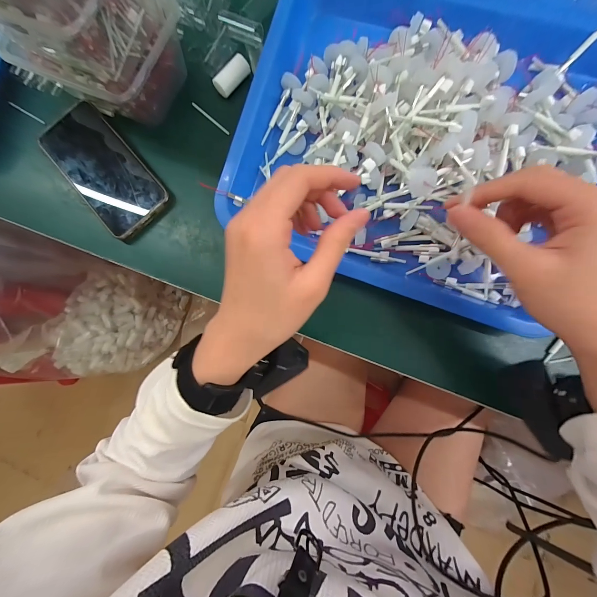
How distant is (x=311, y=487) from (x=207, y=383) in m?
0.17

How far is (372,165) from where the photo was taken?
0.25 meters

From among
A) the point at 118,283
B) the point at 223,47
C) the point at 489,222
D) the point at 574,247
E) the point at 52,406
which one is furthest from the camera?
the point at 52,406

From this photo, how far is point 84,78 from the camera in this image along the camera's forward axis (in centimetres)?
28.3

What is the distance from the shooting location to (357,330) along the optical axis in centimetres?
29.8

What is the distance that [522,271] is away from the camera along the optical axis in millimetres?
164

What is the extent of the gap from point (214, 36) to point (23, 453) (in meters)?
1.71

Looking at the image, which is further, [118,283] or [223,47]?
[118,283]

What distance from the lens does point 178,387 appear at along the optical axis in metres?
0.20

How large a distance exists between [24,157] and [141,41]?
0.837 feet

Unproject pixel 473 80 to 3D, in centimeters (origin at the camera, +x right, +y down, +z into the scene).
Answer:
(13.1, -16.4, 21.2)

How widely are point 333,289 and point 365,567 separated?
0.24 meters

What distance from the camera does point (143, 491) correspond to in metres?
0.23

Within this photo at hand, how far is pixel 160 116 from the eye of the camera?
327 mm

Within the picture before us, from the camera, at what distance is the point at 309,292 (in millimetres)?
163

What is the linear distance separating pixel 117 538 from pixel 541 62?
50.4 centimetres

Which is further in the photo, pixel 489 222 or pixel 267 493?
pixel 267 493

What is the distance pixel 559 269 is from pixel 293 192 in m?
0.15

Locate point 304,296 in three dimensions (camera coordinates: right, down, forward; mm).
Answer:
(4, -1, 163)

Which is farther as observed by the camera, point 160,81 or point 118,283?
point 118,283

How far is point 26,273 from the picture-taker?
0.72 meters

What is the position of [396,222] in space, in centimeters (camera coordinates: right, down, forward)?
(9.3, -7.2, 26.9)

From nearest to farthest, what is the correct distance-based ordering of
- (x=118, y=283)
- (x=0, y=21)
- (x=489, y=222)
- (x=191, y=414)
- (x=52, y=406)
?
(x=489, y=222) < (x=191, y=414) < (x=0, y=21) < (x=118, y=283) < (x=52, y=406)
